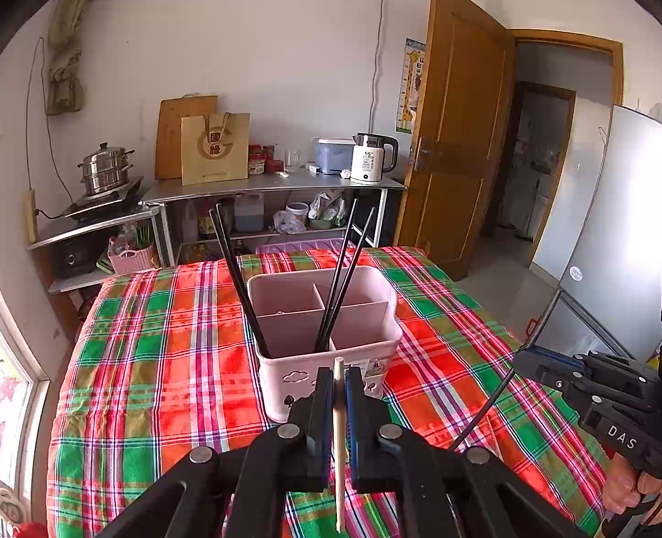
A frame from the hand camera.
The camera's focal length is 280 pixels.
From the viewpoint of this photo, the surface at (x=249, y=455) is 6.3 centimeters away.
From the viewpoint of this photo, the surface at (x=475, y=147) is 141.9 centimeters away.
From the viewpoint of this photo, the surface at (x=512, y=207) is 310.4 centimeters away.
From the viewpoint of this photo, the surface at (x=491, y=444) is 26.0 centimeters away.
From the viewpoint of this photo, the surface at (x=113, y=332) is 36.5 centimeters away.
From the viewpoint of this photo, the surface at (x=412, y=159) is 129.5 centimeters away.
